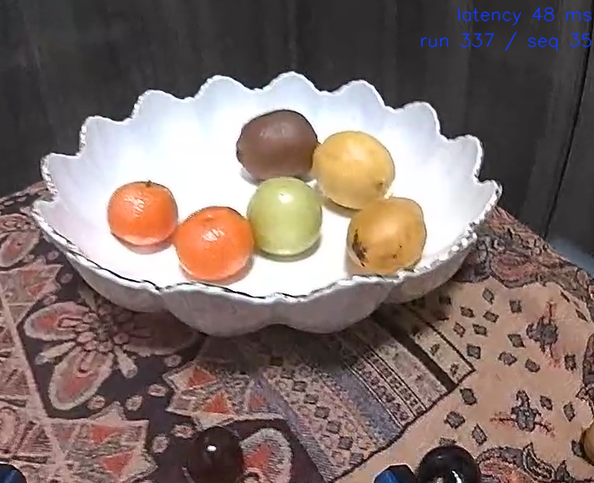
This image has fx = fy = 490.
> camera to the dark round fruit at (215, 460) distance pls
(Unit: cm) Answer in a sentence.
I'd estimate 18.2cm.
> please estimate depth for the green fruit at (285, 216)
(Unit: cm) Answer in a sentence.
Its depth is about 28.7cm.
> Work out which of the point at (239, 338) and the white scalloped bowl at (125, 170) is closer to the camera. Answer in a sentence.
The point at (239, 338) is closer to the camera.
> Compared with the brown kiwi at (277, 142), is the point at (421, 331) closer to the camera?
Yes
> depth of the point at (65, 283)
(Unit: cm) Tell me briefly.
29.5cm or so.
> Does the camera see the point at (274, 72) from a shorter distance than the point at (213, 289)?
No
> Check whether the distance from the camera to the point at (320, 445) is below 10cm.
No
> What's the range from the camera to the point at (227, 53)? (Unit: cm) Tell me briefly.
Looks like 57.7cm.
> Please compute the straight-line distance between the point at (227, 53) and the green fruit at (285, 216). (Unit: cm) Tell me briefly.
Roughly 37.1cm.
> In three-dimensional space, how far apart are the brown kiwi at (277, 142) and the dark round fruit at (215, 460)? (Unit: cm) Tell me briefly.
Approximately 23.8cm.
